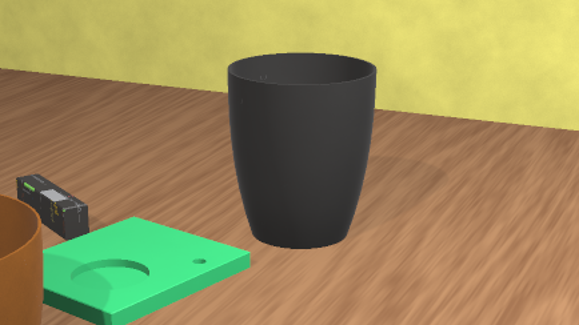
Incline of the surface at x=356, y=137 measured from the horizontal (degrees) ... 86
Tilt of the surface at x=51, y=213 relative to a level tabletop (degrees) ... 90
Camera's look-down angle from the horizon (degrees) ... 17
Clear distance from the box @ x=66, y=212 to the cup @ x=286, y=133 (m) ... 0.094
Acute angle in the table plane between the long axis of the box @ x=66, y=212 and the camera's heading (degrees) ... 35
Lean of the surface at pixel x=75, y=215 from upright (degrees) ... 1
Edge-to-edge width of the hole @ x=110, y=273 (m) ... 0.044
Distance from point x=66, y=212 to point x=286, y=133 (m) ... 0.148
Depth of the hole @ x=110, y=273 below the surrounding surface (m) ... 0.005
